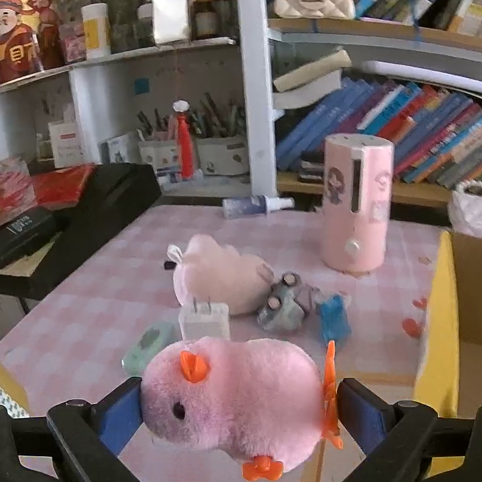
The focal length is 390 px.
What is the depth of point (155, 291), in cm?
47.2
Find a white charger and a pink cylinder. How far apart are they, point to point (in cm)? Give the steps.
White charger: at (203, 319), depth ≈ 33.9 cm
Pink cylinder: at (358, 162), depth ≈ 39.7 cm
Offset in the image plane ≈ 23.3 cm
Depth offset = 39.7 - 33.9 = 5.8 cm
Straight-line distance = sqrt(offset in the image plane^2 + depth offset^2) = sqrt(23.3^2 + 5.8^2) = 24.0 cm
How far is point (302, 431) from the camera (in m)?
0.12
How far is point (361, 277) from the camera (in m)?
0.47
